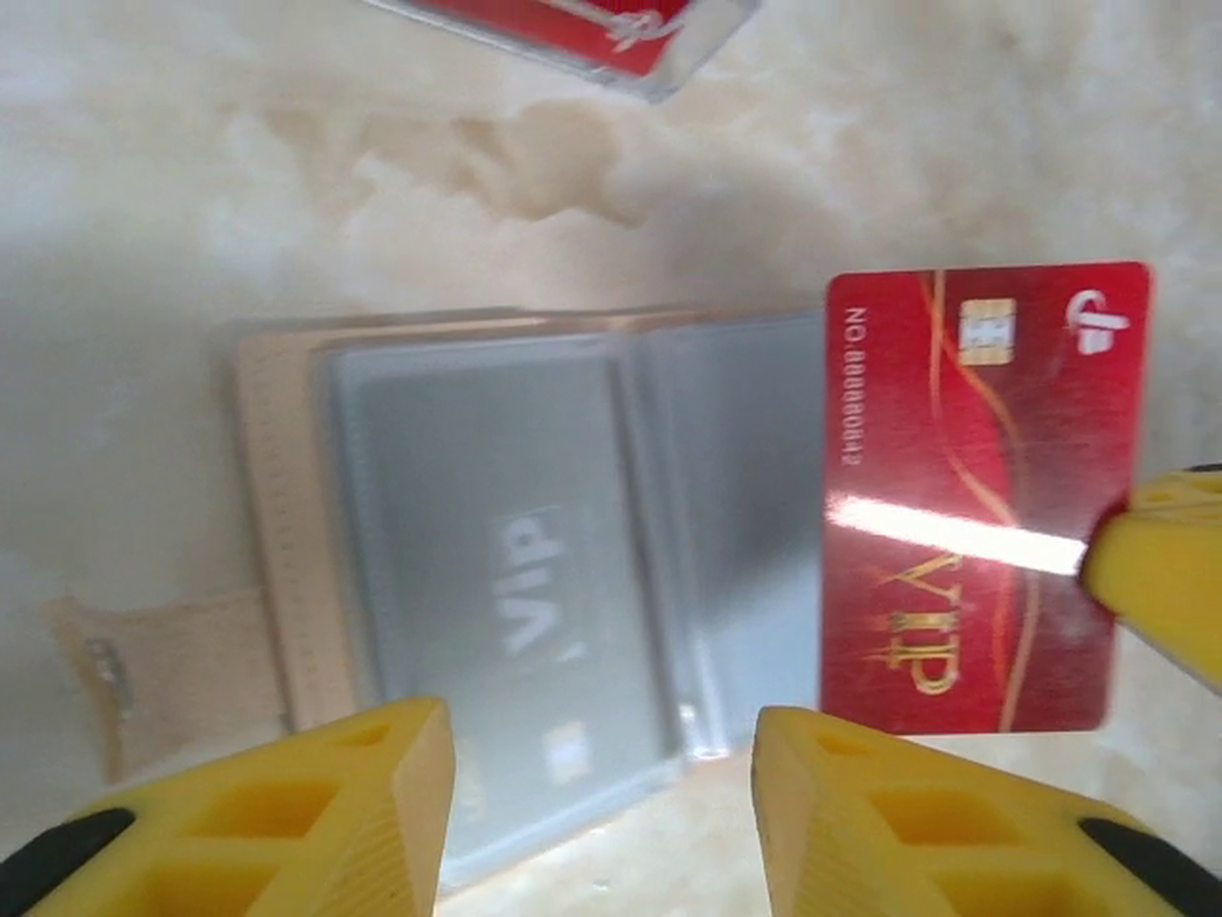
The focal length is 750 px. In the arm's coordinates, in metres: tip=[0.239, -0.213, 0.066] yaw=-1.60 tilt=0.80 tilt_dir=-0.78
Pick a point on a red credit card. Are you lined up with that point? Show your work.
Red credit card: pixel (984, 497)
Spot straight below the gripper: (448, 679)
Offset right in the image ~ 0.073 m
Offset up in the image ~ 0.032 m
Image right, in the arm's axes = (cos(yaw), sin(yaw)) = (cos(-1.60), sin(-1.60)) = (-0.029, -1.000)
Image up, in the arm's axes = (-sin(yaw), cos(yaw)) = (1.000, -0.029)
Move = offset right * image right + offset up * image up = 0.073 * (-0.029, -1.000) + 0.032 * (1.000, -0.029) = (0.030, -0.074) m
New position = tip + move = (0.239, -0.213) + (0.030, -0.074) = (0.269, -0.287) m
Length of the move = sqrt(0.030**2 + (-0.074)**2) = 0.080 m
Lined up (within 0.02 m)? 0.080 >= 0.02, so no
